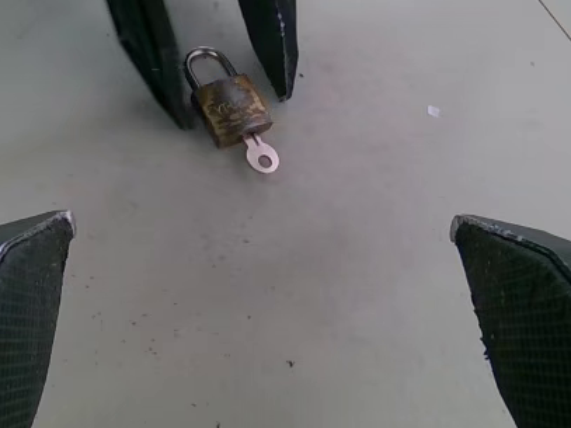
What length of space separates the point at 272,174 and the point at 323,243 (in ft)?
0.109

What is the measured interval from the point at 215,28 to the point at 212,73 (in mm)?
23

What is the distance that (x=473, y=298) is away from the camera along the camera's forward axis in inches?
3.96

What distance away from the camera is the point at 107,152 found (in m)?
0.202

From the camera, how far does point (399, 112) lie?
249 millimetres

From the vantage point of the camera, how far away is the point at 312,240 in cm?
21.3

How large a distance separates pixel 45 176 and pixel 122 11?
0.214ft

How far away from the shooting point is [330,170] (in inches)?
8.97

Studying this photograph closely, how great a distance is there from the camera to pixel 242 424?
175mm

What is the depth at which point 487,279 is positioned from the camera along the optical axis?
0.310 ft

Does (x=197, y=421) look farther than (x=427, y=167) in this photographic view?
No

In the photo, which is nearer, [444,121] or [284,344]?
[284,344]

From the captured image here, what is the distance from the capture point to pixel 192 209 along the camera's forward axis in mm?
204

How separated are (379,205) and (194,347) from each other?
9.4 centimetres

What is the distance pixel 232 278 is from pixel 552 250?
0.434 ft

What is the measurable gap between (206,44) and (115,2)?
1.98 inches

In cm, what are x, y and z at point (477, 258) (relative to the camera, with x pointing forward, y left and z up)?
(9.8, -3.2, -0.7)

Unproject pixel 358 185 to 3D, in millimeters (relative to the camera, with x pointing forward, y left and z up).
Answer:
(228, -29, 12)

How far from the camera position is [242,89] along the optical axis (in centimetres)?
21.6

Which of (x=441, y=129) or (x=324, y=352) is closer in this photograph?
(x=324, y=352)

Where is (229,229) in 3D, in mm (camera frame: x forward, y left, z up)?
(206, 21, -6)
